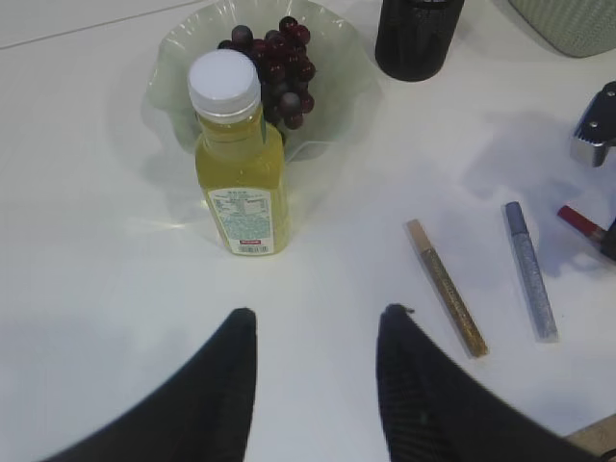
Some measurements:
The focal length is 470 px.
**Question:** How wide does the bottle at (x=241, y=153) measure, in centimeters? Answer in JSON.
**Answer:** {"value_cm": 5.9}

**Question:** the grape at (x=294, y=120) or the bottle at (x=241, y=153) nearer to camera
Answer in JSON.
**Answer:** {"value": "bottle"}

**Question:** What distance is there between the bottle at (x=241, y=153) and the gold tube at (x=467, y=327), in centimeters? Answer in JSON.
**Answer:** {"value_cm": 23.8}

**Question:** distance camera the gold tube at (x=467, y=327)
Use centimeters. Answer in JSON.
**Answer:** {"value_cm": 39.5}

